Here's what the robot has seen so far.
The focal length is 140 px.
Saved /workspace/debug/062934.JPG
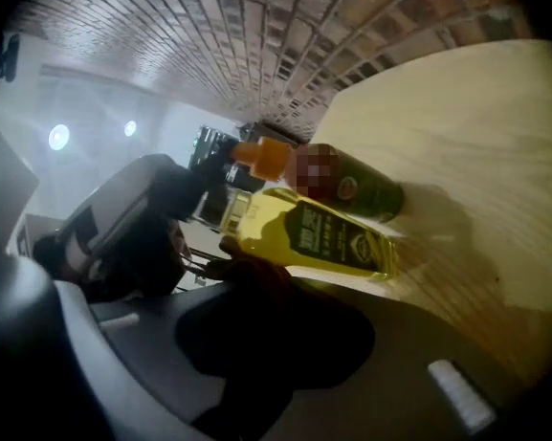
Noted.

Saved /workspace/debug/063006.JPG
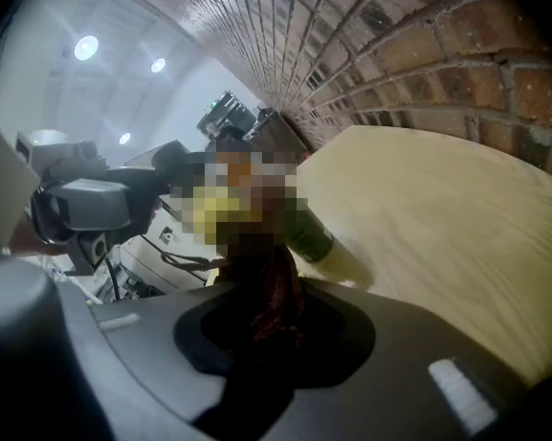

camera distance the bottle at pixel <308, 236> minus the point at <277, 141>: -151.7 centimeters
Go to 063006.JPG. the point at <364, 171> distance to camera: 22.0 centimeters
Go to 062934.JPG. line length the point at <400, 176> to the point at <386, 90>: 20.3 centimeters
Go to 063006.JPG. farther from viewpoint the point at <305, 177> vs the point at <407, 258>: The point at <305, 177>
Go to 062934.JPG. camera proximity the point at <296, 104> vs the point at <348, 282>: The point at <348, 282>
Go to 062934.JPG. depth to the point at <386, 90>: 16.6 centimeters
